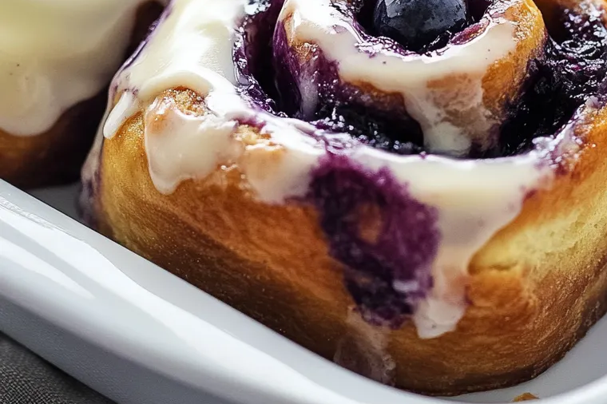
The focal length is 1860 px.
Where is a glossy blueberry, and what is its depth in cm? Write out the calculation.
Location: (420, 11)
Edge pixels: (372, 19), (466, 4)
Apparent size = √((466 - 372)² + (19 - 4)²) = 95 px
Actual size ≈ 1.3 cm
Depth = focal length × actual size / apparent size = 1860 × 1.3 / 95 = 25.5 cm
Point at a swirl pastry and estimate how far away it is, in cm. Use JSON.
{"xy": [403, 147], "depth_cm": 25.2}
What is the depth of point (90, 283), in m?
0.243
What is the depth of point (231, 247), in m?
0.254
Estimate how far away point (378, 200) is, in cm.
24.5
